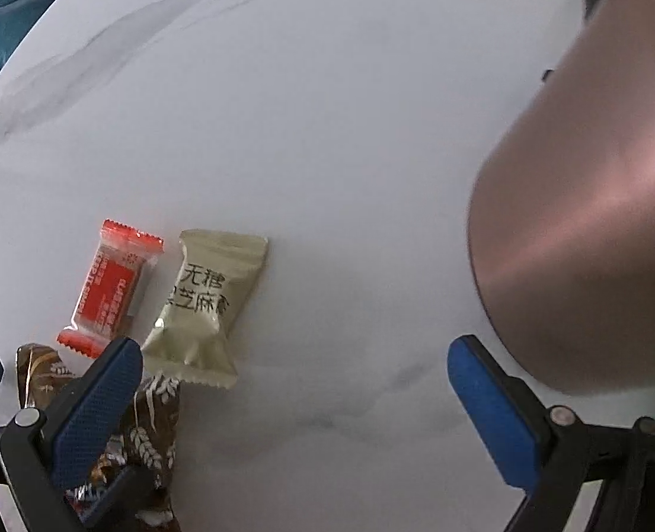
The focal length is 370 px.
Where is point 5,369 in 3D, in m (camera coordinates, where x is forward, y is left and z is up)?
(0.130, 0.166, -0.061)

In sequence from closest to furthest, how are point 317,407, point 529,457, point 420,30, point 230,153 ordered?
point 529,457, point 317,407, point 230,153, point 420,30

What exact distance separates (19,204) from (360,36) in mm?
234

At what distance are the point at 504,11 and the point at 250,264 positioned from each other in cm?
27.5

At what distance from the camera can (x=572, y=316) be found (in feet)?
0.357

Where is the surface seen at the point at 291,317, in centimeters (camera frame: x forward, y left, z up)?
(14.7, 1.4, -2.1)

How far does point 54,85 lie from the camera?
0.180m

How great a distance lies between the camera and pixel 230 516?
0.122 m

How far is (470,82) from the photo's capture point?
7.35 inches

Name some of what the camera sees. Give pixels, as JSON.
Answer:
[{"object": "copper-toned kettle", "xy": [651, 168]}]

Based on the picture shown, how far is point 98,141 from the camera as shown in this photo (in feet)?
0.547

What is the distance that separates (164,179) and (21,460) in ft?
0.474

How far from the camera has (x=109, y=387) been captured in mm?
80

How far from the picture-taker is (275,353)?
14.3 centimetres

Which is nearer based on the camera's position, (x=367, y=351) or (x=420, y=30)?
(x=367, y=351)

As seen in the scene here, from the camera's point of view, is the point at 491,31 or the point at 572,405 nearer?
the point at 572,405

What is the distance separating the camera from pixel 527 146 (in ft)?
0.378

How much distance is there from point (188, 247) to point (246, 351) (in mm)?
50
